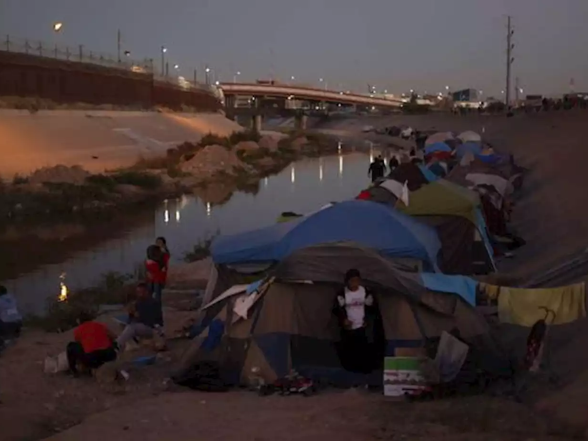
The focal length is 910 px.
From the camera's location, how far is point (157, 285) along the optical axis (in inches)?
511

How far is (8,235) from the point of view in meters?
28.1

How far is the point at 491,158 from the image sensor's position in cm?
3108

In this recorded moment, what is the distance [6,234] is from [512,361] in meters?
21.8

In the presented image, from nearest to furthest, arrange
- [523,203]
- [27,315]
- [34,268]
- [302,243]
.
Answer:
[302,243], [27,315], [34,268], [523,203]

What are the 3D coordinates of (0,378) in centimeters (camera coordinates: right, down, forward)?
(-344, 186, 1067)

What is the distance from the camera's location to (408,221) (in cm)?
1266

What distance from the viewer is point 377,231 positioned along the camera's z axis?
11953 millimetres

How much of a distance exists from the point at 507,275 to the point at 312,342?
4827mm

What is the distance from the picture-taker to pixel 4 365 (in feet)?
37.1

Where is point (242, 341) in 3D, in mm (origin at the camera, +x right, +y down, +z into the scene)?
(-560, 1320, 9906)

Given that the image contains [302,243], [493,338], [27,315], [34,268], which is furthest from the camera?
[34,268]

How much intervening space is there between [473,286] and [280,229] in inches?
123

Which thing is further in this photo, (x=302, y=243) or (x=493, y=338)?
(x=302, y=243)

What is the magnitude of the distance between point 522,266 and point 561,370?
25.4 ft

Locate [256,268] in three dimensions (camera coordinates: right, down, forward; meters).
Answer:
(-0.49, 0.63, 11.91)

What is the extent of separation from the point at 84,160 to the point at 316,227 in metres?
36.0

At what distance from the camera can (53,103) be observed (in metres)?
51.8

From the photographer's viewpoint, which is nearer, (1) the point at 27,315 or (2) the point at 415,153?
(1) the point at 27,315

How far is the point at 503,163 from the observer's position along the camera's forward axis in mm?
32283

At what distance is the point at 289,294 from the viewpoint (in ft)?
32.7

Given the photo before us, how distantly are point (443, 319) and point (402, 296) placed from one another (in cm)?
50

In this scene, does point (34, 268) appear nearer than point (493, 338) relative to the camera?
No
